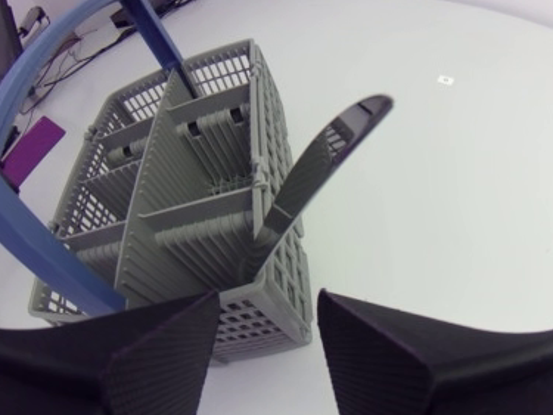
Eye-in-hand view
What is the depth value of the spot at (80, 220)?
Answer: approximately 219 millimetres
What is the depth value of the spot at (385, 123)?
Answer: approximately 320 millimetres
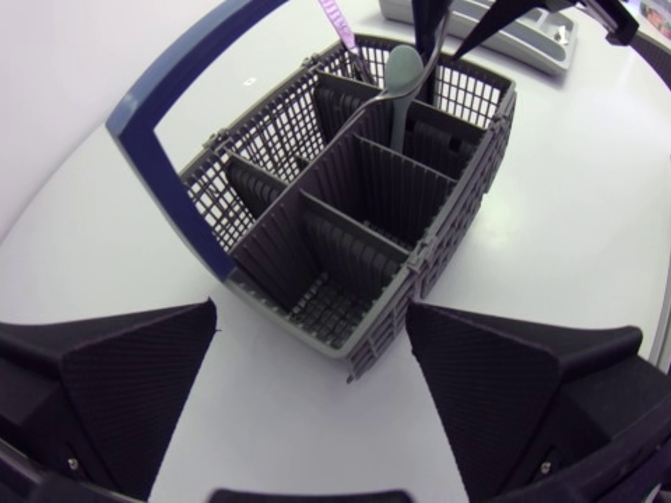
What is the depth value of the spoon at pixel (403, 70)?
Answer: approximately 167 millimetres
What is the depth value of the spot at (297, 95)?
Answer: approximately 224 millimetres
